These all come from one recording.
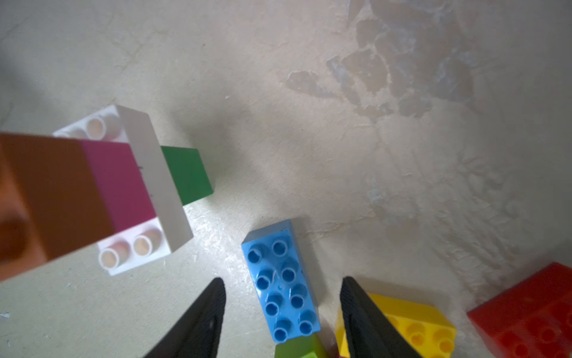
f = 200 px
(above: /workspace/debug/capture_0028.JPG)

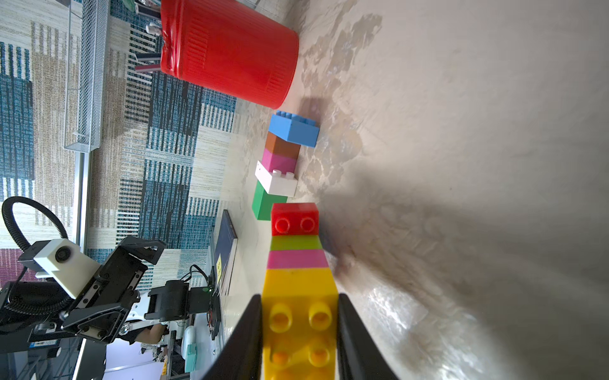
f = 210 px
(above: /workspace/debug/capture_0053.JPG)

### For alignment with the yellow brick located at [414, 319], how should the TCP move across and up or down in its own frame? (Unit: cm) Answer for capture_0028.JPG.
Slide 7.9 cm right and 3.9 cm down.

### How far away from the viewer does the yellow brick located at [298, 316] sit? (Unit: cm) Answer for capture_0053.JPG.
Approximately 8.2 cm.

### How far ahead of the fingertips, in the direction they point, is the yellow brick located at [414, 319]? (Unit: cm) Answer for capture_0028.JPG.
1.1 cm or so.

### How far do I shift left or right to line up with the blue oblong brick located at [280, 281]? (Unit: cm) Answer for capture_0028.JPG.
Should be 0.2 cm left.

